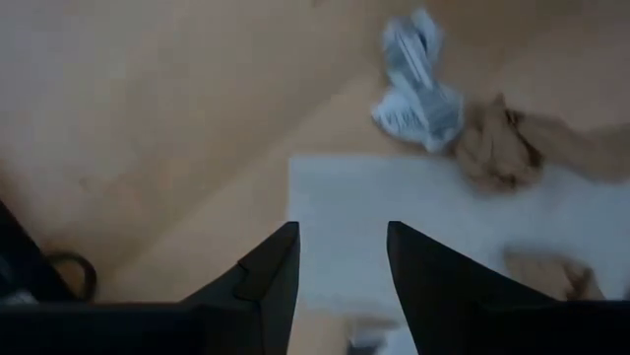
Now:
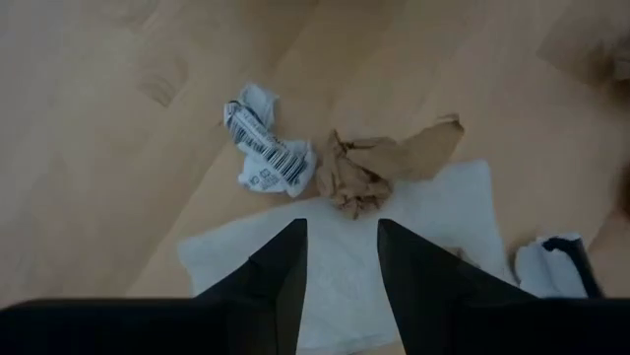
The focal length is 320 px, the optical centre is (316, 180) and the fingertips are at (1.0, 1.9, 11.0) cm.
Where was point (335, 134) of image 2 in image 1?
[501, 98]
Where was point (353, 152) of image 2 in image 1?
[528, 126]
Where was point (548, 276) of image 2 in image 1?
out of view
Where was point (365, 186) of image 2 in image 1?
[524, 168]
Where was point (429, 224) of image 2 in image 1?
[563, 226]
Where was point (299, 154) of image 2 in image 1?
[455, 107]
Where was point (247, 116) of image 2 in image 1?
[416, 46]
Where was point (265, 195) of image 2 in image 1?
[397, 139]
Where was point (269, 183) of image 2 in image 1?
[407, 128]
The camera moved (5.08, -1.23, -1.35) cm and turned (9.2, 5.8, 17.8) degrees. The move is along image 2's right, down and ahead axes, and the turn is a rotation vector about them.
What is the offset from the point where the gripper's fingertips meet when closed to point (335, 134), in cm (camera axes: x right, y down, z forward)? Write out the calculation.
Match in image 1: (501, 98)
Lens distortion: small
With the camera's turn undone = (501, 98) rotated by (-9.2, -5.8, -17.8) degrees = (431, 110)
Shift in x = 431 − 335 = 96 px
Pixels from centre = 431 − 316 = 115 px
Depth = (focal length × move right − pixels from centre × move ahead) / shift = (320 × 5.08 − 115 × (-1.35)) / 96 = (1625.6 − (-155.25)) / 96 = 1780.85 / 96 = 18.6 cm
Right of the camera = (x − centre x) × depth / focal length = (335 − 316) × 18.6 / 320 = 1.1 cm
Down from the camera = (y − centre y) × depth / focal length = (134 − 180) × 18.6 / 320 = -2.7 cm
From the fingertips = (right, down, depth) − fingertips = (1.1, -2.7, 18.6) − (1.0, 1.9, 11.0) = (0.1, -4.6, 7.6) cm
Between the fingers? no
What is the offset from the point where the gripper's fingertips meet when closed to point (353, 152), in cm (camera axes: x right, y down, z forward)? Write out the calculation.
Match in image 1: (528, 126)
Lens distortion: small
With the camera's turn undone = (528, 126) rotated by (-9.2, -5.8, -17.8) degrees = (463, 126)
Shift in x = 463 − 353 = 110 px
Pixels from centre = 463 − 316 = 147 px
Depth = (focal length × move right − pixels from centre × move ahead) / shift = (320 × 5.08 − 147 × (-1.35)) / 110 = (1625.6 − (-198.45)) / 110 = 1824.05 / 110 = 16.6 cm
Right of the camera = (x − centre x) × depth / focal length = (353 − 316) × 16.6 / 320 = 1.9 cm
Down from the camera = (y − centre y) × depth / focal length = (152 − 180) × 16.6 / 320 = -1.5 cm
From the fingertips = (right, down, depth) − fingertips = (1.9, -1.5, 16.6) − (1.0, 1.9, 11.0) = (0.9, -3.4, 5.6) cm
Between the fingers? no
